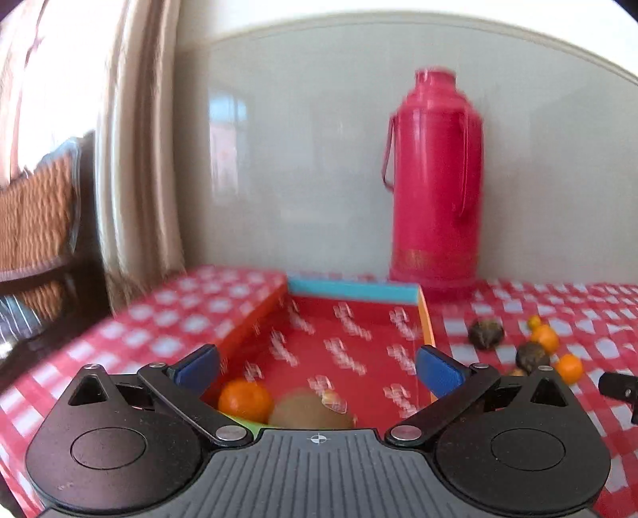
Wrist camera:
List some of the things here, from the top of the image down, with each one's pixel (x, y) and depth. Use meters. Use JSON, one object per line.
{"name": "red thermos flask", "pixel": [432, 167], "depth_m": 0.364}
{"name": "beige curtain", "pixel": [140, 237], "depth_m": 0.563}
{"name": "orange fruit", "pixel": [535, 321], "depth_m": 0.316}
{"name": "orange fruit", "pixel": [543, 334], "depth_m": 0.256}
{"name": "dark round fruit", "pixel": [487, 334], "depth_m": 0.295}
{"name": "red tray", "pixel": [363, 352], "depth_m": 0.310}
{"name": "dark round fruit", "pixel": [530, 355], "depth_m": 0.238}
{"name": "orange fruit", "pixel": [243, 399], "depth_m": 0.190}
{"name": "brown kiwi fruit", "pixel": [300, 409], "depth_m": 0.176}

